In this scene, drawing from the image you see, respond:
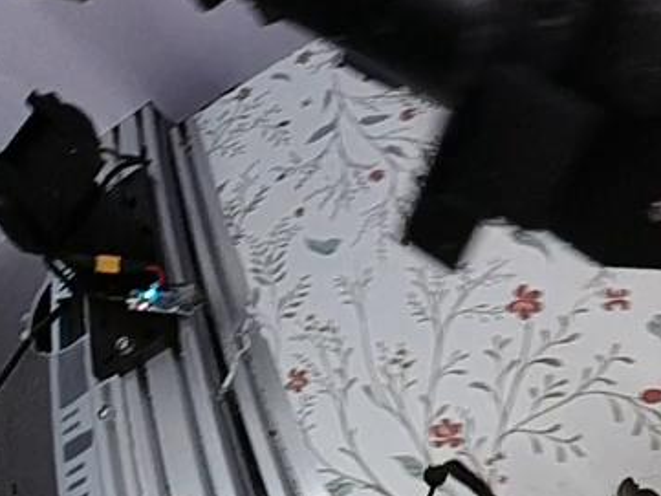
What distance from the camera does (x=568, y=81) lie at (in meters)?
0.08

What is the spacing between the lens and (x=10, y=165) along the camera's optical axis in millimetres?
339

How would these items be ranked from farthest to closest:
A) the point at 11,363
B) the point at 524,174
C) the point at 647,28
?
the point at 11,363, the point at 524,174, the point at 647,28

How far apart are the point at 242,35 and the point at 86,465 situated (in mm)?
441

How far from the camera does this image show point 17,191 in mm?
342

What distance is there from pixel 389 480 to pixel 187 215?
0.895ft

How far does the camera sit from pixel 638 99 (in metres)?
0.08

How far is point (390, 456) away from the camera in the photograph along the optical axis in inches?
11.28

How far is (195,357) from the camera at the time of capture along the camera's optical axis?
0.38m

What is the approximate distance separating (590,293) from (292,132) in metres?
0.27

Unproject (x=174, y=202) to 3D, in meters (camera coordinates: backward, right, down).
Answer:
(-0.493, -0.126, -0.036)

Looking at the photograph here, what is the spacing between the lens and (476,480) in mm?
261

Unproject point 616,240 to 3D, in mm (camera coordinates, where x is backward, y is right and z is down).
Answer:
(-114, 56, -1)

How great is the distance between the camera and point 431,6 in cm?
10.7

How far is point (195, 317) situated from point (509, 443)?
0.22 metres

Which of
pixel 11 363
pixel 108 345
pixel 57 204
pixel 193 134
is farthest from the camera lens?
pixel 193 134

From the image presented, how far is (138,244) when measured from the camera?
0.44 metres

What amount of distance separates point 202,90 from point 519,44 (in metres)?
0.60

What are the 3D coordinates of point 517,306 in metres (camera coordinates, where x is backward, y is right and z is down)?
(-0.303, 0.093, 0.030)

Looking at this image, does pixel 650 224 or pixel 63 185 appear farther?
pixel 63 185

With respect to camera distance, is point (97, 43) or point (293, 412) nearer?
point (293, 412)

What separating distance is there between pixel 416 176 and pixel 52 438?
0.996 ft

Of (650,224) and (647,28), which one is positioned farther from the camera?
(650,224)
